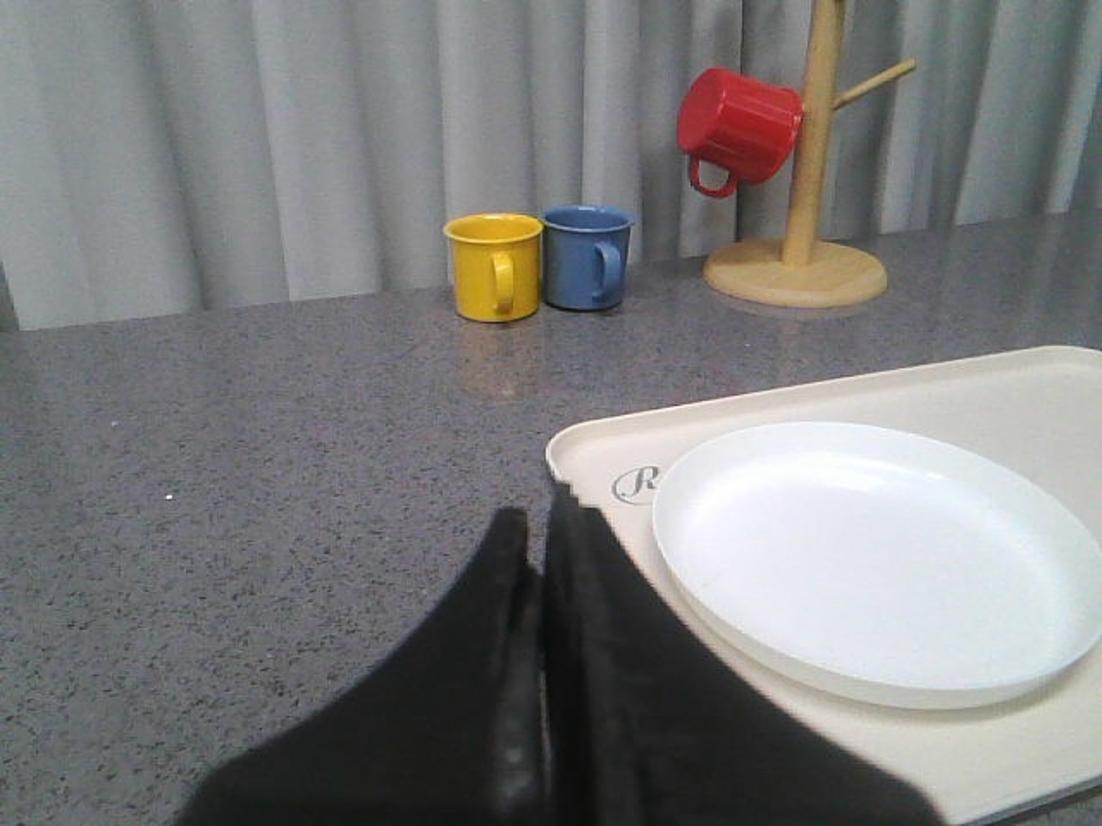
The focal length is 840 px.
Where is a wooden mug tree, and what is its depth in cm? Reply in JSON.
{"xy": [794, 271], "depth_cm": 70.9}
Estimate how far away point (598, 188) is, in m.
0.724
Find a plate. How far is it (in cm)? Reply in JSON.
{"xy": [885, 567], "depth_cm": 36.8}
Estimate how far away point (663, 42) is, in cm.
70.9
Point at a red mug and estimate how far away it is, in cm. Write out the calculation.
Position in the image: (736, 121)
Endpoints: (678, 120), (789, 154)
Size in pixels = √((789 − 678)² + (154 − 120)²) = 116 px
Real size ≈ 8.9 cm
Depth = focal length × real size ÷ size in pixels = 840 × 8.9 ÷ 116 = 64.4 cm
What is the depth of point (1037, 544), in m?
0.367
